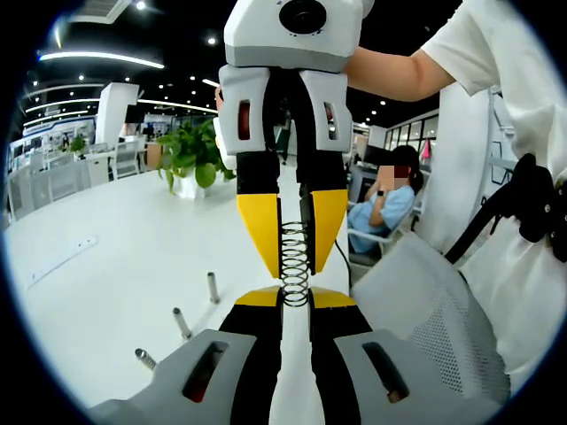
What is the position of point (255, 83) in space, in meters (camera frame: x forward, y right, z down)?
(0.090, -0.021, -0.071)

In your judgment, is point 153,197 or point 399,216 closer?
point 153,197

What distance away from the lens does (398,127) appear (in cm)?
467.8

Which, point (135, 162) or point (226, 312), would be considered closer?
point (226, 312)

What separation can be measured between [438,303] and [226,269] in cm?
35.6

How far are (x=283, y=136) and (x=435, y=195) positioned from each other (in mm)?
2104

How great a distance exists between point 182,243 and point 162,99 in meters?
6.53

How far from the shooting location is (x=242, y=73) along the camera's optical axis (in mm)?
88

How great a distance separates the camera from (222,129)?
3.49 inches

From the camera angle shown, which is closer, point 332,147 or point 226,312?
point 332,147

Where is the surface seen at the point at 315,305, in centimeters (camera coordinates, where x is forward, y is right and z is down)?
(8.4, 1.2, 4.9)

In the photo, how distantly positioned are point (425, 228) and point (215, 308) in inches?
107.89

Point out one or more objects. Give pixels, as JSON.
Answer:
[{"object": "grey mesh chair", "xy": [426, 309]}]

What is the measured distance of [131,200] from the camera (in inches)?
20.40

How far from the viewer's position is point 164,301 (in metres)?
0.22

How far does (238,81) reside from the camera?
0.289ft

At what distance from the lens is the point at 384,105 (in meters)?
4.55

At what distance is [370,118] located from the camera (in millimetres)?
5321
